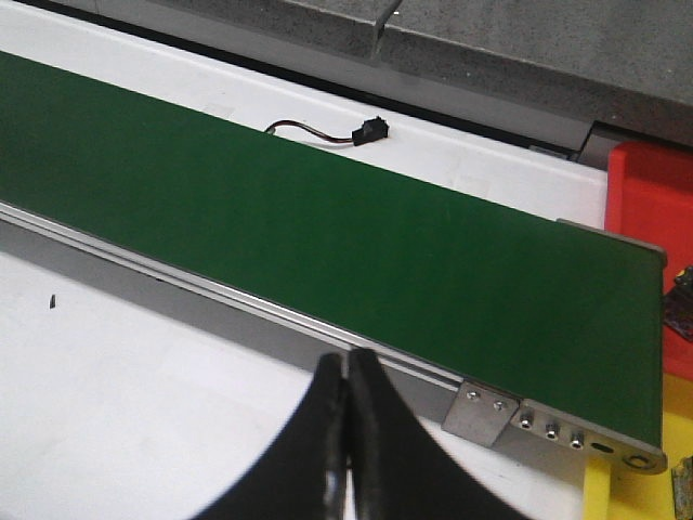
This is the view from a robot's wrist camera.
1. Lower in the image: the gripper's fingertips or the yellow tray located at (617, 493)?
the yellow tray located at (617, 493)
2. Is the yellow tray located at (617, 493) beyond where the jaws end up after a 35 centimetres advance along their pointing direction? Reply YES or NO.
NO
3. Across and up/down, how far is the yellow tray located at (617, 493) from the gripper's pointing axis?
right 16.9 centimetres, then down 19.3 centimetres
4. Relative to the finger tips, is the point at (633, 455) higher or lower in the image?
lower
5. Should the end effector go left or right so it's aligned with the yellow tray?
right
